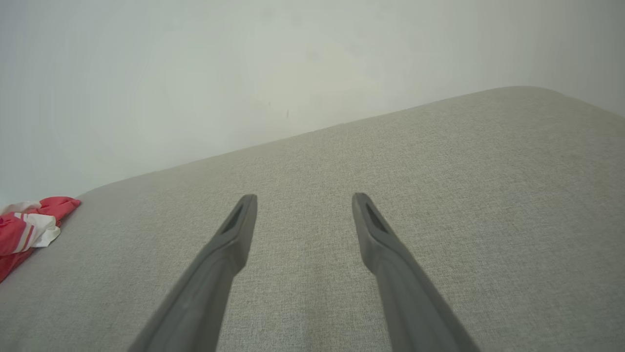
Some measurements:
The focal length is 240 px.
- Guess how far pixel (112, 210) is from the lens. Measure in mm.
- 390 mm
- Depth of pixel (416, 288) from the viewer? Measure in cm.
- 6.5 cm
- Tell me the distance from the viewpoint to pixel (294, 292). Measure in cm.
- 19.4 cm
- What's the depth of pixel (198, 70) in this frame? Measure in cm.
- 54.2 cm
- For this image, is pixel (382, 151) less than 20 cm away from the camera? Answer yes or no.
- no
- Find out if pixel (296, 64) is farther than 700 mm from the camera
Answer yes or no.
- no
